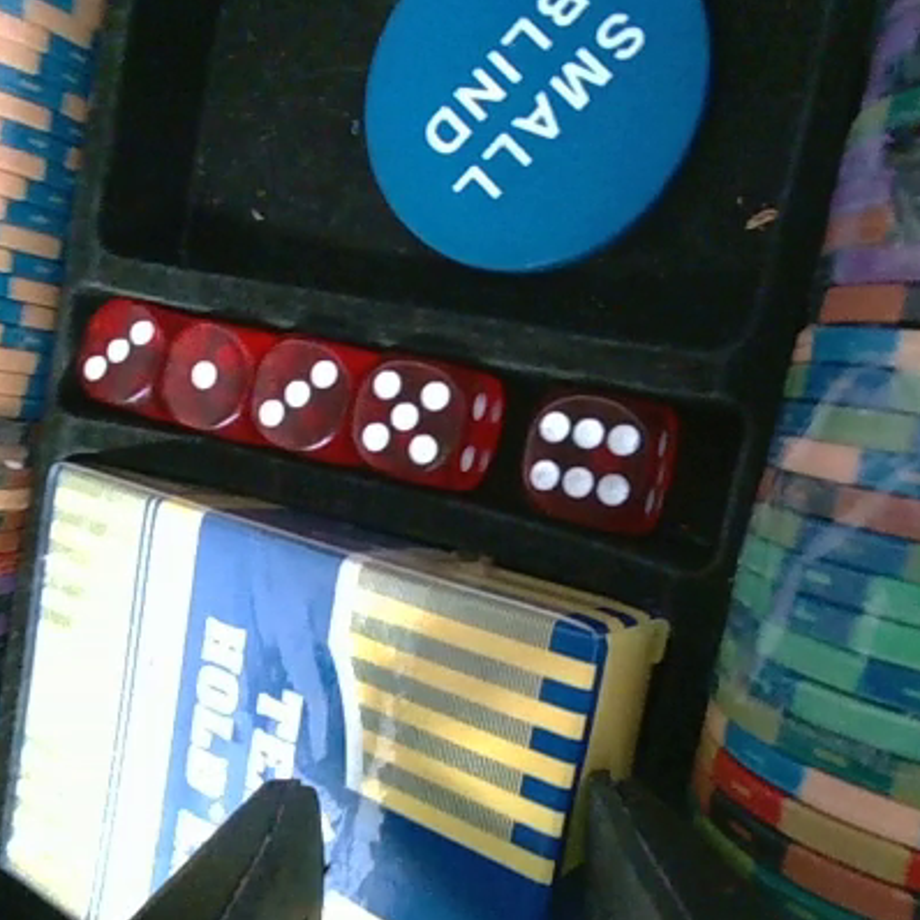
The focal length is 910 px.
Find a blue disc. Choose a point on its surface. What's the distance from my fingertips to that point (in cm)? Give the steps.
Where the fingertips would meet: at (452, 834), depth ≈ 9.5 cm
Blue disc: at (537, 91), depth ≈ 12.0 cm
Ahead = object depth − fingertip depth = 12.0 − 9.5 = 2.5 cm
Right of the fingertips ≈ 1.2 cm
Down from the fingertips ≈ -9.0 cm
Total distance = √(ahead² + right² + down²) = √(2.5² + 1.2² + (-9.0)²) = 9.4 cm
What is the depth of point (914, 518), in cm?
7.3
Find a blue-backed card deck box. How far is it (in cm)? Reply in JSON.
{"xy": [227, 646], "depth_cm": 11.5}
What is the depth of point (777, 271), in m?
0.10
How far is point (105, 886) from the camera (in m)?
0.13
